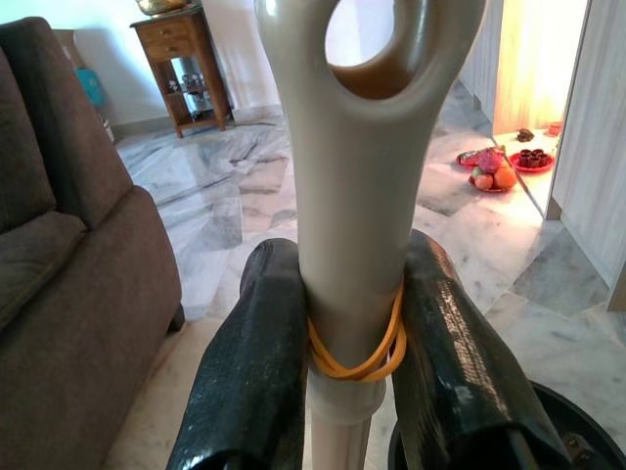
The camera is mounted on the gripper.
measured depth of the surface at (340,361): 8.2 centimeters.
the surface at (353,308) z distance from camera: 7.4 centimeters.
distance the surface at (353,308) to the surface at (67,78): 99.1 centimeters.
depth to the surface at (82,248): 81.7 centimeters.
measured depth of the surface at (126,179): 94.0 centimeters.
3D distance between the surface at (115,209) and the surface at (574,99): 118.0 centimeters.
